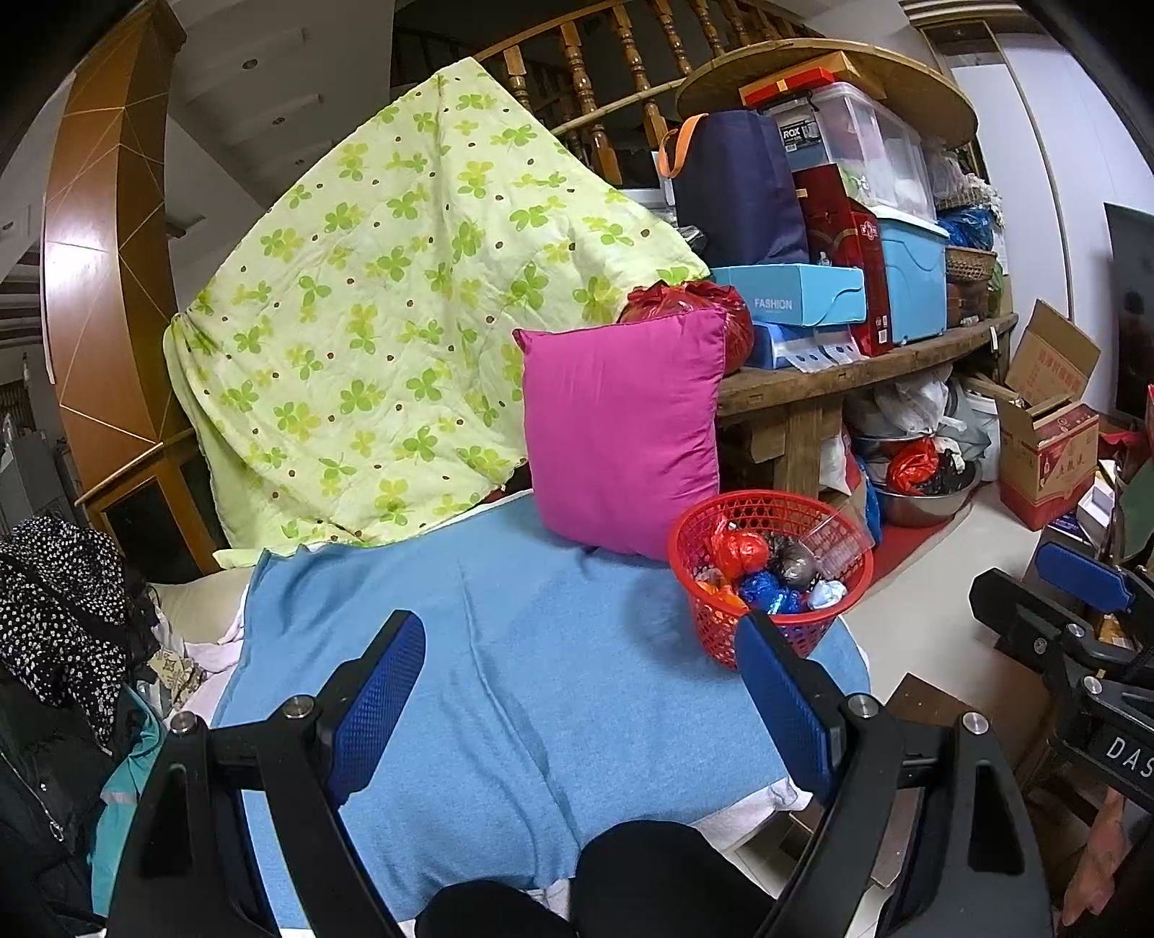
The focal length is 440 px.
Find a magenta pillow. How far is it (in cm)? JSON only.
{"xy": [619, 402], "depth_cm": 59.0}
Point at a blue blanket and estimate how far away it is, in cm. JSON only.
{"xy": [567, 708], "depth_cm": 46.5}
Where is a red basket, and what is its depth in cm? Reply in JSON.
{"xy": [759, 509], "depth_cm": 56.0}
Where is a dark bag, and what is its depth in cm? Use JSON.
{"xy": [730, 180], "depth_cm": 64.3}
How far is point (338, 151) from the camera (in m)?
0.876
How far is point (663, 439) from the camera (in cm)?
56.4
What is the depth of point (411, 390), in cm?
114.1
